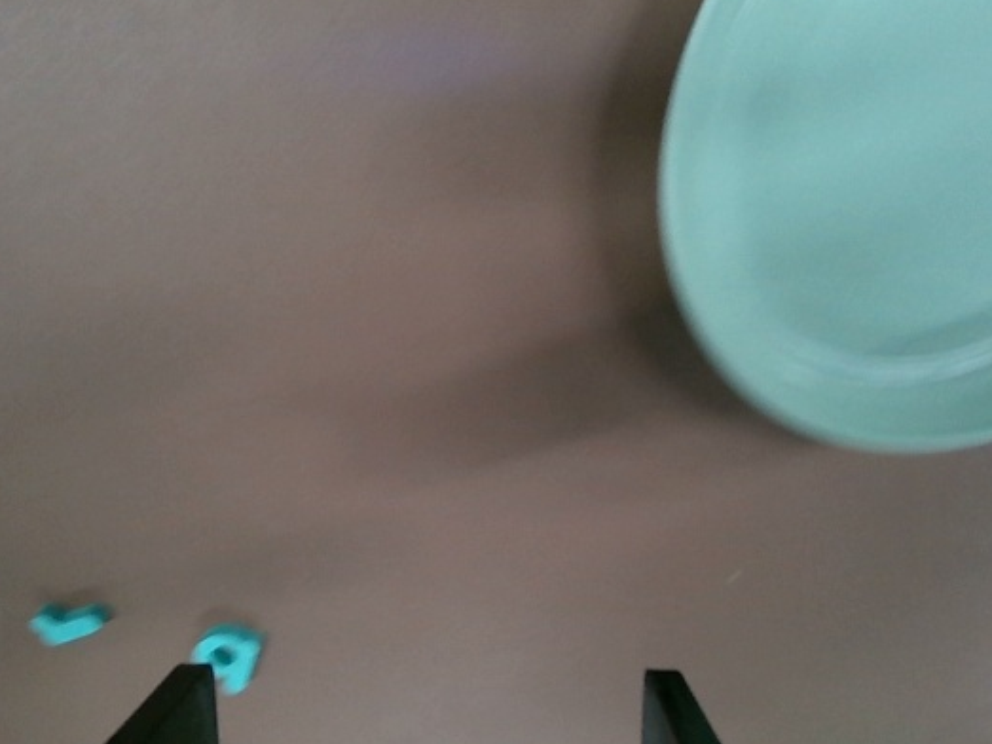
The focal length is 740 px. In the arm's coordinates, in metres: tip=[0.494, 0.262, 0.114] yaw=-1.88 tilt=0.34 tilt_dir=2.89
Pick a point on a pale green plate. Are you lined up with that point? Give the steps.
Pale green plate: pixel (873, 154)
Going straight down, the gripper lands at: (444, 435)
Offset right in the picture ≈ 0.137 m
Offset up in the picture ≈ 0.099 m
Picture right, in the arm's axes = (cos(yaw), sin(yaw)) = (cos(-1.88), sin(-1.88)) = (-0.304, -0.953)
Picture up, in the arm's axes = (-sin(yaw), cos(yaw)) = (0.953, -0.304)
Move = offset right × picture right + offset up × picture up = 0.137 × (-0.304, -0.953) + 0.099 × (0.953, -0.304) = (0.053, -0.161) m
New position = tip + move = (0.494, 0.262) + (0.053, -0.161) = (0.547, 0.101) m
Length of the move = √(0.053² + (-0.161)²) = 0.169 m
Lined up (within 0.02 m)? 0.169 ≥ 0.02, so no
